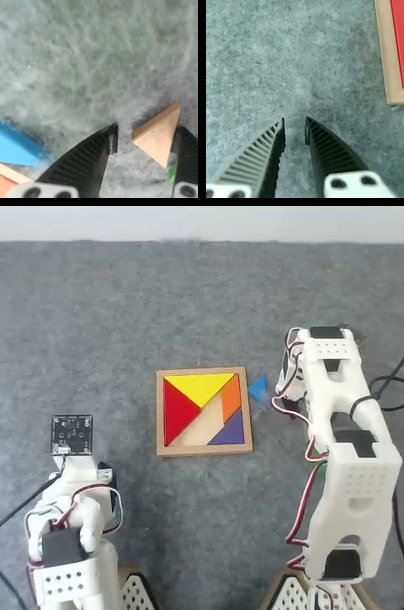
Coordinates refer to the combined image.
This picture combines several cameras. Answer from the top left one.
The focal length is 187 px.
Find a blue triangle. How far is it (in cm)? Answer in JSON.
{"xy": [13, 146], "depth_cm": 11.3}
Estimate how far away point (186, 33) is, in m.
0.08
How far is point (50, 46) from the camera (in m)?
0.08
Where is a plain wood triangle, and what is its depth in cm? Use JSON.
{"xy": [157, 138], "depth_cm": 11.5}
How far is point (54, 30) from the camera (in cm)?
7.9
